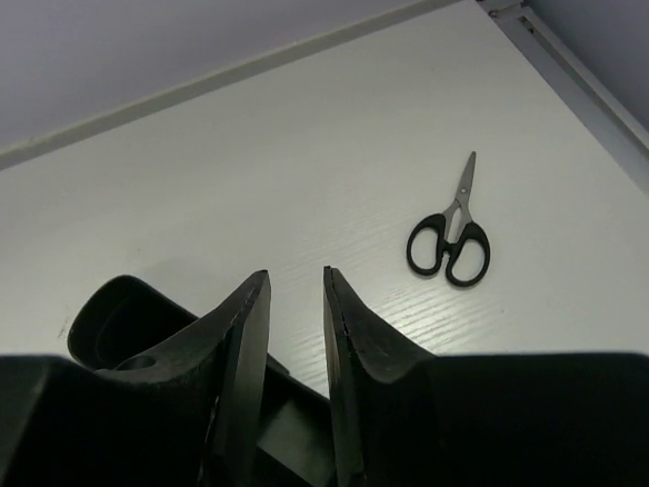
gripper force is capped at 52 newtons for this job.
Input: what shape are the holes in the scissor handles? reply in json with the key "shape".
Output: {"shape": "oval"}
Input: In which lateral direction, left or right, does the point at (109, 315) sit relative to the gripper?
Output: left
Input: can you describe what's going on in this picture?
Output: a pair of scissors with dark handles is lying on a white tabletop, seen from above past two dark gripper fingers. a black object with a rounded, hollow-looking end sits at the lower left, partly hidden behind the gripper. pale greyish surfaces border the table at the top left and top right.
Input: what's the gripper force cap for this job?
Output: the gripper force is capped at 52 newtons.
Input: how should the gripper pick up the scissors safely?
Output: keep the blades closed and grip them gently around the black handles, with the tip pointing away from anyone nearby.
